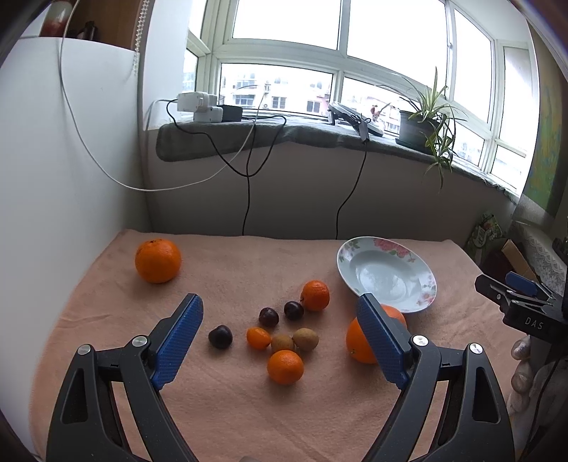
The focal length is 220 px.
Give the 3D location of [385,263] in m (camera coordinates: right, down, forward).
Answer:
(0.190, 0.049, 0.361)

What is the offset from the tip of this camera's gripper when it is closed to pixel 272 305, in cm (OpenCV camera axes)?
(-1.0, 5.7, 14.8)

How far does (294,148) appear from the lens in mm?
456

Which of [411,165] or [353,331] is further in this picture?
[411,165]

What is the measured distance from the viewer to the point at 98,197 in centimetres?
28.6

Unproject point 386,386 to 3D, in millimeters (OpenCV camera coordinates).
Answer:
(119, 168, 180)

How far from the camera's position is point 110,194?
1.072 feet

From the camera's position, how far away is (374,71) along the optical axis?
929 mm

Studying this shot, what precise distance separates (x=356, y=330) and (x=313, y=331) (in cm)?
4.9

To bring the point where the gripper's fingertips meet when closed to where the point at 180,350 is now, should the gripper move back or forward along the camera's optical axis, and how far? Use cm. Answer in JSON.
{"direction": "back", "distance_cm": 5.1}

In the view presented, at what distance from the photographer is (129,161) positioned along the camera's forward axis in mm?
381

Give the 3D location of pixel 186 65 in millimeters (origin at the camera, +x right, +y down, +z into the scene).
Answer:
(-416, -762, 686)

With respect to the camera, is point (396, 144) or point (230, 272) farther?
point (396, 144)

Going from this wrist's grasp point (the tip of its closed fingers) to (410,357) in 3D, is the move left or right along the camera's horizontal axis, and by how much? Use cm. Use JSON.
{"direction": "right", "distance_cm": 4.9}

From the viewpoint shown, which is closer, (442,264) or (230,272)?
(230,272)

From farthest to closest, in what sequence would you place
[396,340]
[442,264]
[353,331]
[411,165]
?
[411,165], [442,264], [353,331], [396,340]

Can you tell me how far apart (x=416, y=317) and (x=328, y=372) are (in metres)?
0.170

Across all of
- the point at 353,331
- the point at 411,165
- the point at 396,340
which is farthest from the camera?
the point at 411,165

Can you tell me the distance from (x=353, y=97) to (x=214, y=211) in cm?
111.8

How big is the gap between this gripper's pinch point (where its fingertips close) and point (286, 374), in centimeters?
10.4

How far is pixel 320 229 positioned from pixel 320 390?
0.434 m

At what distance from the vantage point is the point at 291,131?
1.414 feet

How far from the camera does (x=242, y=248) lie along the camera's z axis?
1.223 ft

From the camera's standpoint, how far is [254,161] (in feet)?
1.516

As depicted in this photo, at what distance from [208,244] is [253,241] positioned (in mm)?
81

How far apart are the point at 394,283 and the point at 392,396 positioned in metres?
0.198

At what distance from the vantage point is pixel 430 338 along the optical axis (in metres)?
0.232
